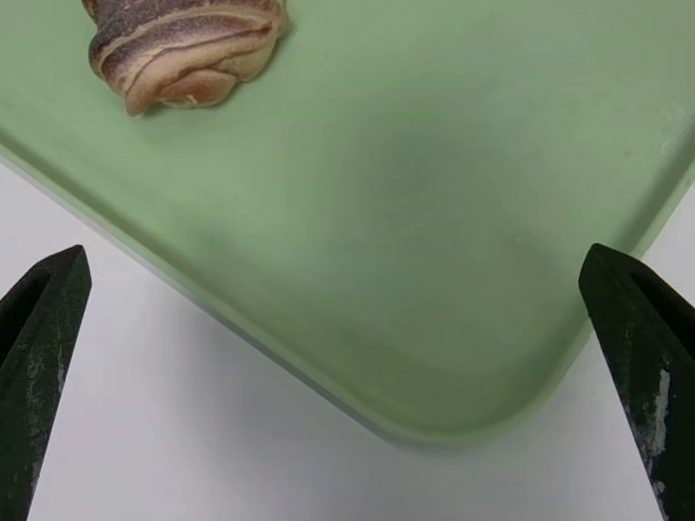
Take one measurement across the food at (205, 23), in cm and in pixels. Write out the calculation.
True span ≈ 6.1 cm
Edge pixels: (97, 23), (287, 23)
Span in pixels = 287 - 97 = 190 px
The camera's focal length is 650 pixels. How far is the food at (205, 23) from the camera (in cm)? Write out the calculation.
Distance = focal length × true span / span in pixels = 650 × 6.1 / 190 = 20.9 cm
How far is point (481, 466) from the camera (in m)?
0.183
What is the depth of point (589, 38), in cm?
20.4
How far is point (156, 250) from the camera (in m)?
0.221
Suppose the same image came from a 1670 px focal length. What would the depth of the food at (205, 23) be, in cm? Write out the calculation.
Distance = focal length × true span / span in pixels = 1670 × 6.1 / 190 = 53.6 cm
